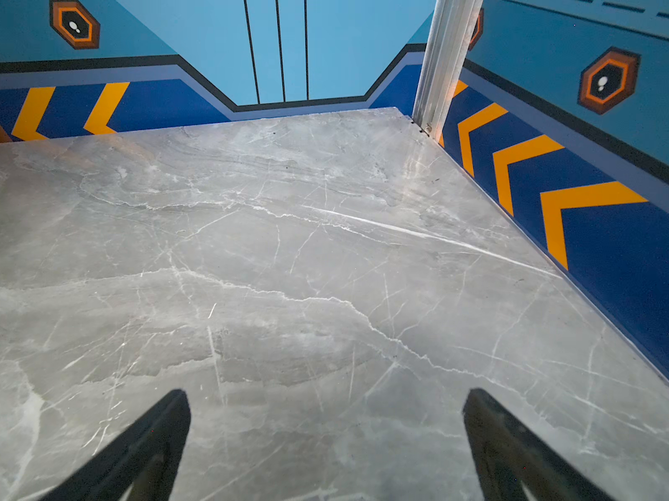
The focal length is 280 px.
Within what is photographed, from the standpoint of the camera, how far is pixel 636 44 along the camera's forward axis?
0.732ft

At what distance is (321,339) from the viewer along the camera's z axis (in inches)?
7.57

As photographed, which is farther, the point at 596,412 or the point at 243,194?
the point at 243,194

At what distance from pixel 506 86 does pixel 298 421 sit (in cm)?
39.4

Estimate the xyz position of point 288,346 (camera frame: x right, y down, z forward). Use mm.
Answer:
(-31, 60, 188)

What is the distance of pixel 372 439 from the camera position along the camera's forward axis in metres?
0.158

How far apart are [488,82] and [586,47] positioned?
11.5 centimetres

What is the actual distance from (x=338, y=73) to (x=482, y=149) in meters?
0.226

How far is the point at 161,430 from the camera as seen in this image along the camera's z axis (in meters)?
0.079

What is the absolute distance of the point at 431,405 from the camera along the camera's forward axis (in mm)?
170

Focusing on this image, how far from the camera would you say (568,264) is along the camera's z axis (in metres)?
0.301

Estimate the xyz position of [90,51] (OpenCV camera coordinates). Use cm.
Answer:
(-28.6, -21.9, 31.4)

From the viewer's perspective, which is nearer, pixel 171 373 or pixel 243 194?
pixel 171 373

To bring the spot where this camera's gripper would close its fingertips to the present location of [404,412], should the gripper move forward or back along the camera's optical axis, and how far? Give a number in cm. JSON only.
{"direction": "forward", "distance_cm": 7.1}

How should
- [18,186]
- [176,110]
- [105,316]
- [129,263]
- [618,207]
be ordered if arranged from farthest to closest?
1. [176,110]
2. [18,186]
3. [618,207]
4. [129,263]
5. [105,316]

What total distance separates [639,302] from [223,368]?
33.7 cm

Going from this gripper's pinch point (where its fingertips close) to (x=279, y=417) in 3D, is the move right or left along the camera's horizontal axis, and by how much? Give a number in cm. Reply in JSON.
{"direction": "left", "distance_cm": 2.7}

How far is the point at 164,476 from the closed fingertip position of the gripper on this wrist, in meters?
0.049

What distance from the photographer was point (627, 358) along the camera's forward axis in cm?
19.6

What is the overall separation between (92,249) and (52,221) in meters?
0.062

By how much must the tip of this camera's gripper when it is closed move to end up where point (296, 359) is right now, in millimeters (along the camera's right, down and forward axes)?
(-21, 18, 88)

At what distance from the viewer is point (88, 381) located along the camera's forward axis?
167 millimetres

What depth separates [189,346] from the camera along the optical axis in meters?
0.184

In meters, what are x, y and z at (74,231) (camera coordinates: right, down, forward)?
(-0.234, -0.016, 0.245)

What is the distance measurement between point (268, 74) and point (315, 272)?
0.299m

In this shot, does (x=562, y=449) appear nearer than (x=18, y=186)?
Yes

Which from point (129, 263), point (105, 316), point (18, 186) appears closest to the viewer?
point (105, 316)
